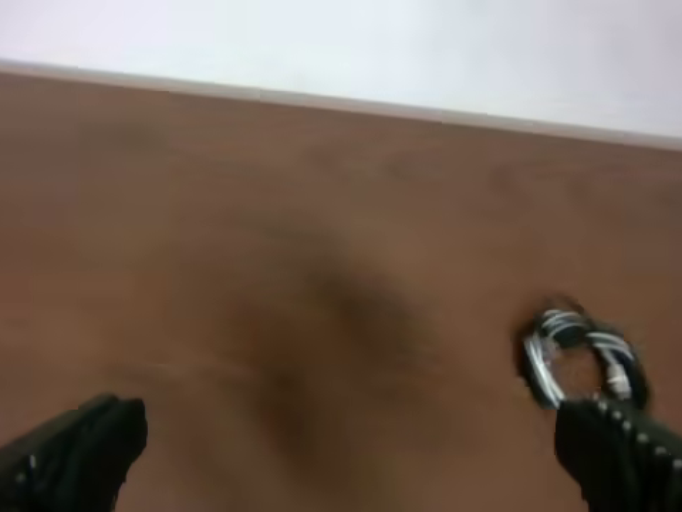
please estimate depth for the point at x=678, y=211 It's roughly 503 mm from the lens.
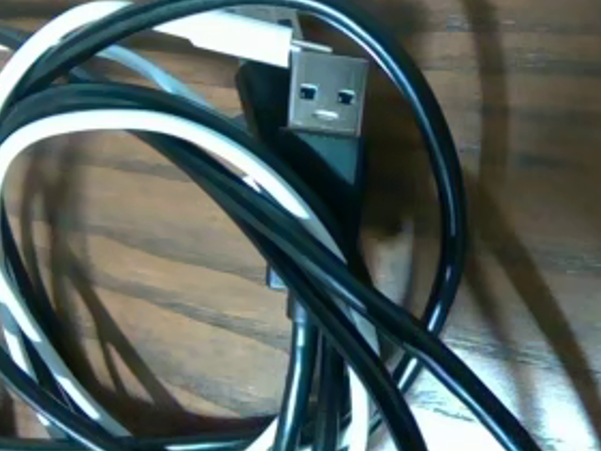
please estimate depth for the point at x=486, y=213 It's roughly 120 mm from the lens.
